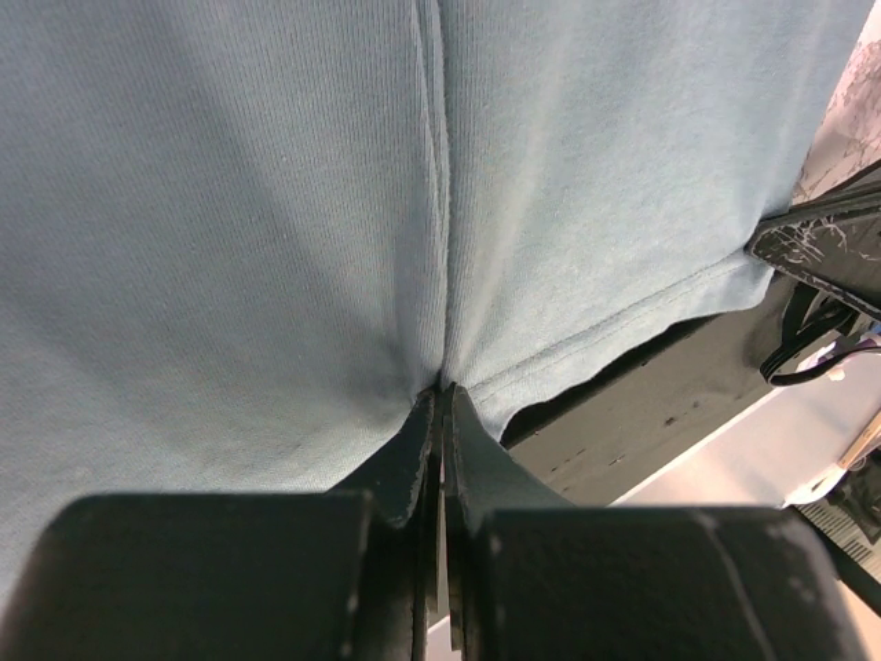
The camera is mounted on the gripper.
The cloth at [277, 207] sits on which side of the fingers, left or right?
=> left
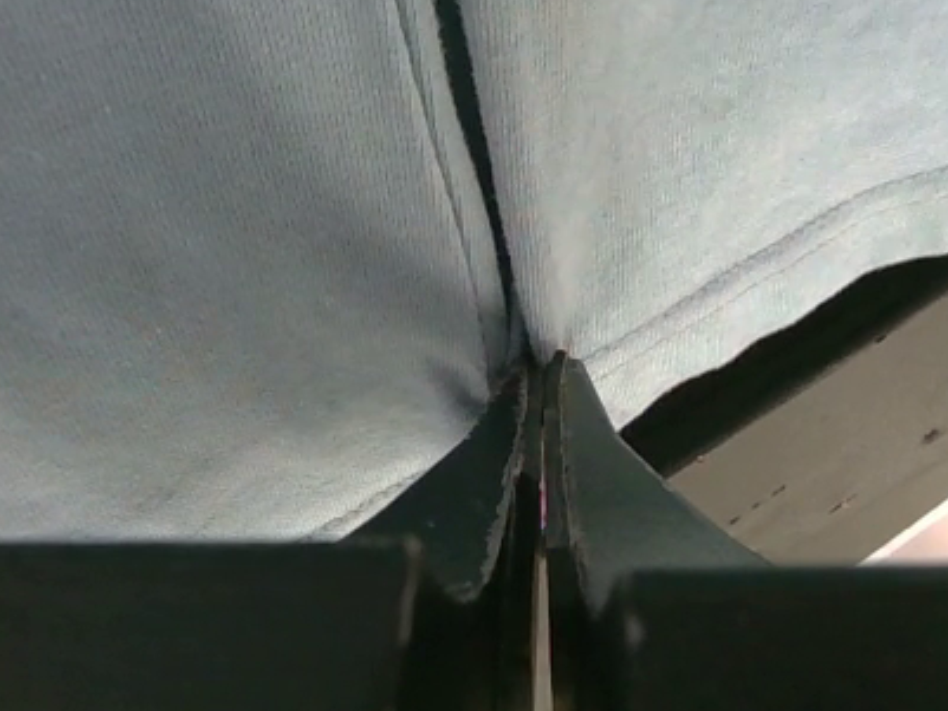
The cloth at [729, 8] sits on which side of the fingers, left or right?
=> right
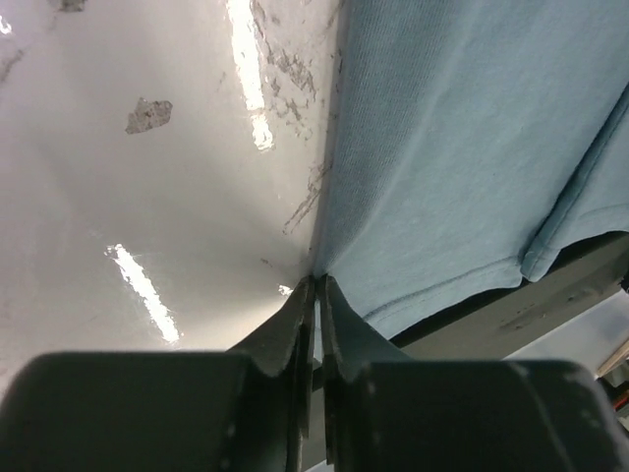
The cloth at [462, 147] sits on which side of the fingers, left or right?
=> right
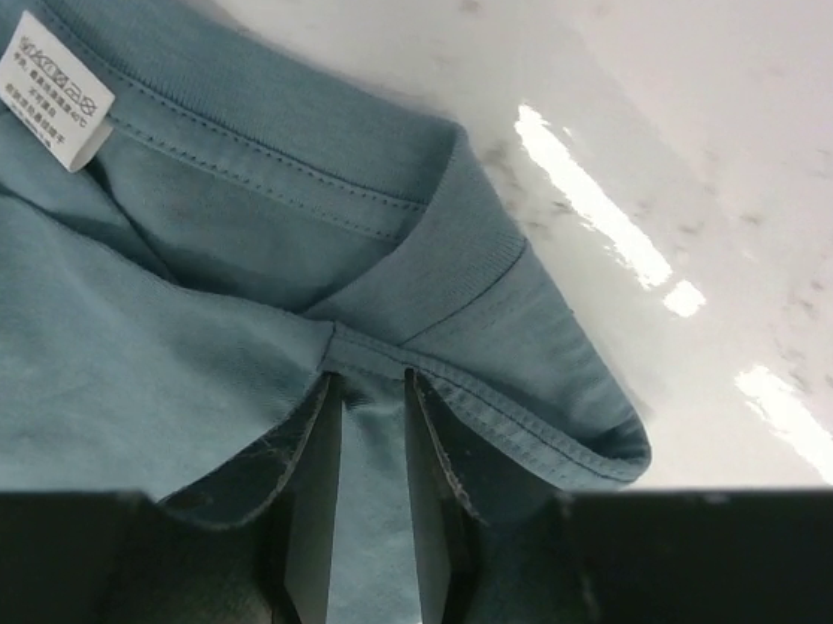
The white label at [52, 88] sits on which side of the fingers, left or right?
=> left
